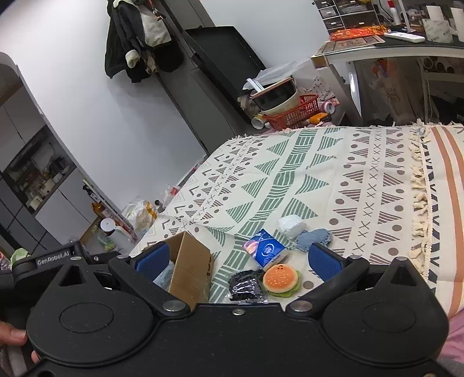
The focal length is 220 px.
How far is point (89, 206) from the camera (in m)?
2.17
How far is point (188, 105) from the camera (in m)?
1.62
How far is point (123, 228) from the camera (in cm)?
160.2
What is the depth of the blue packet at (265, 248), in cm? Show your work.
Physical size ~ 4.9 cm
Endpoints: (254, 259), (276, 239)
Size in pixels = sqrt((276 - 254)**2 + (259 - 239)**2) = 30 px
Distance from the camera = focal length * physical size / size in pixels = 220 * 4.9 / 30 = 35.9 cm
